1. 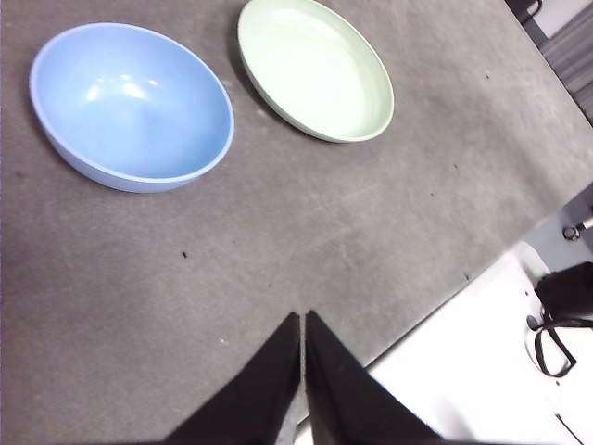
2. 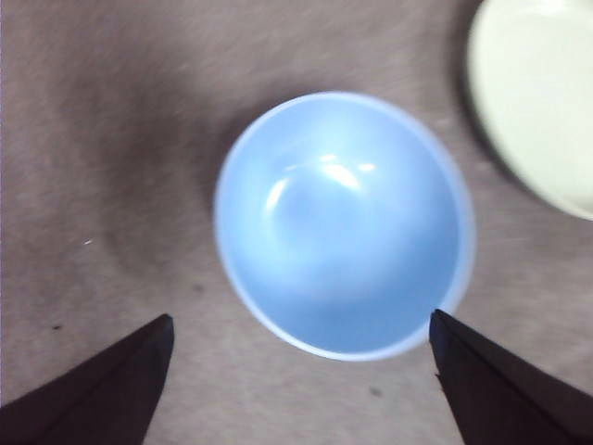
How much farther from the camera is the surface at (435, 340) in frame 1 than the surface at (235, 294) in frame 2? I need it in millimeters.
167 millimeters
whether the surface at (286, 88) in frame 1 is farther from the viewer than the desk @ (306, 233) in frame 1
Yes
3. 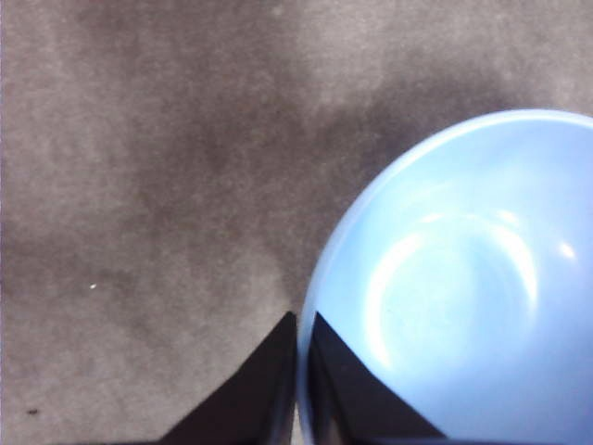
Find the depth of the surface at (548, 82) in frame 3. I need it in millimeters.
181 millimeters
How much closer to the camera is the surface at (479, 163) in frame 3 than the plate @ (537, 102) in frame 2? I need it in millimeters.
187 millimeters
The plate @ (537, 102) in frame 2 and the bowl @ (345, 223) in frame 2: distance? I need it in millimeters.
190 millimeters
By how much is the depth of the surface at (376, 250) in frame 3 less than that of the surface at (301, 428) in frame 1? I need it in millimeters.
160 millimeters
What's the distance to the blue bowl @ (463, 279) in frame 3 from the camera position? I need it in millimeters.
166 millimeters
